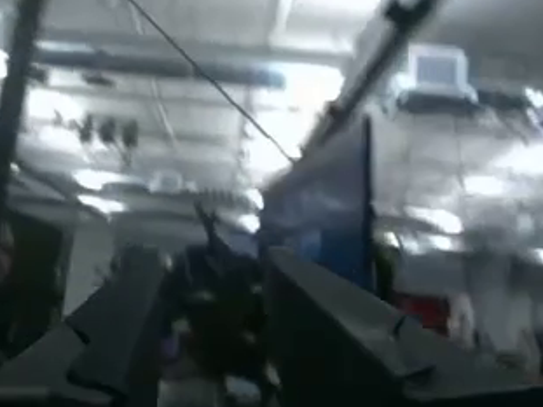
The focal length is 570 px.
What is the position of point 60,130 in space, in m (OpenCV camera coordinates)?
(-1.528, -0.530, 3.900)

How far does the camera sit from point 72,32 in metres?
3.27

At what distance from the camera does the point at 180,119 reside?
4.03 meters

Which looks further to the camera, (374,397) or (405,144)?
(405,144)

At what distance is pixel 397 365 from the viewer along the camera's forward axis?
0.07m

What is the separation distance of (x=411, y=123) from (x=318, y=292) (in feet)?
12.87

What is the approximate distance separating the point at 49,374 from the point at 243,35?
343.4 centimetres

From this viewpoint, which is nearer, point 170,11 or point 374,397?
point 374,397

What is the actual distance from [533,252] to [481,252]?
11.69 inches

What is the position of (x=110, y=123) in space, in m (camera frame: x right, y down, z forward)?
(-1.165, -0.583, 3.969)

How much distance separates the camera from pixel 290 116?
3.99m

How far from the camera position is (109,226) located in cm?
395.3

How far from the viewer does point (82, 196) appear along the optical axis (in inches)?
155.44

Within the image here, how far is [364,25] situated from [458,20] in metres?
0.47

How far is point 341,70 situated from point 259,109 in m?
0.63

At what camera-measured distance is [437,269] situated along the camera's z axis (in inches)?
164.46

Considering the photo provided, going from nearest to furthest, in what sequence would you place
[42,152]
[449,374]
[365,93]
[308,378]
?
[449,374]
[308,378]
[365,93]
[42,152]

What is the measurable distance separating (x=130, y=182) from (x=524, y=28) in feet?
8.71

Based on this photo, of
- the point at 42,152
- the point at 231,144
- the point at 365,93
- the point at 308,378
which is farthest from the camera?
the point at 231,144

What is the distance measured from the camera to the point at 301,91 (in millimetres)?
3749

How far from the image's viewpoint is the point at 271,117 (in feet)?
13.02

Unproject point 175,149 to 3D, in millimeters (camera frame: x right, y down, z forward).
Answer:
(-731, -410, 4231)

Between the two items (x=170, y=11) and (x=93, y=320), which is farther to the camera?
(x=170, y=11)
